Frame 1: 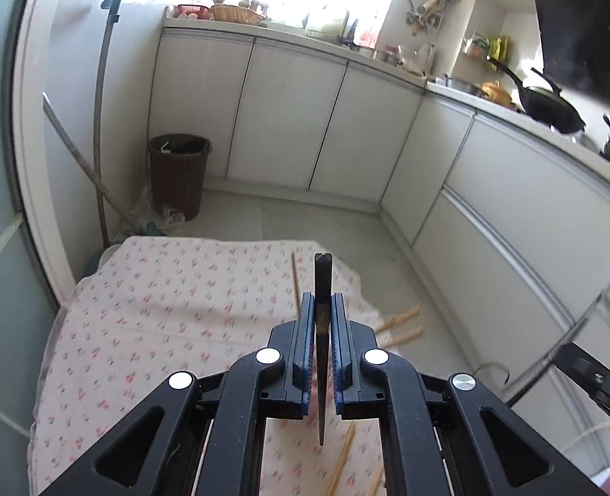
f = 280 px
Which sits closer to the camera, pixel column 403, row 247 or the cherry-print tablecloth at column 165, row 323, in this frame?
the cherry-print tablecloth at column 165, row 323
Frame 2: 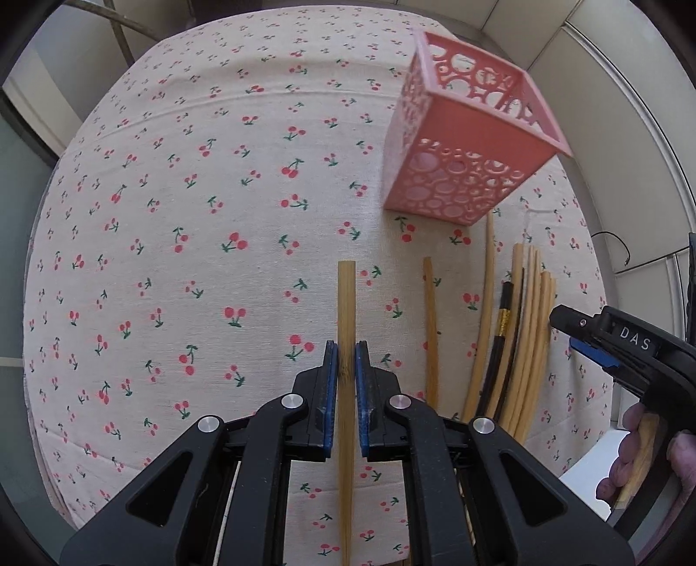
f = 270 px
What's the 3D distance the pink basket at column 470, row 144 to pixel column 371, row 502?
21.1cm
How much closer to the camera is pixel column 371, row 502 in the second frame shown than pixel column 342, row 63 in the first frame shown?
85.5cm
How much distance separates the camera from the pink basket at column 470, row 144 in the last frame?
10.0cm
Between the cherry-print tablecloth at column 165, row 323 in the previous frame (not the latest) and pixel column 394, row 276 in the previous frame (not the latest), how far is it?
93.4cm
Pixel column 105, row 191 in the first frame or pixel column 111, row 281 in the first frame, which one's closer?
pixel column 111, row 281 in the first frame
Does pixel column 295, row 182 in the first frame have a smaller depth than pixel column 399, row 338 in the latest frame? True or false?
false
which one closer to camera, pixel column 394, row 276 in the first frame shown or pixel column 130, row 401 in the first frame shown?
pixel column 130, row 401 in the first frame shown
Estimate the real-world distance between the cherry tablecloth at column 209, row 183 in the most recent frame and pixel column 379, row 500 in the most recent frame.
24.6cm
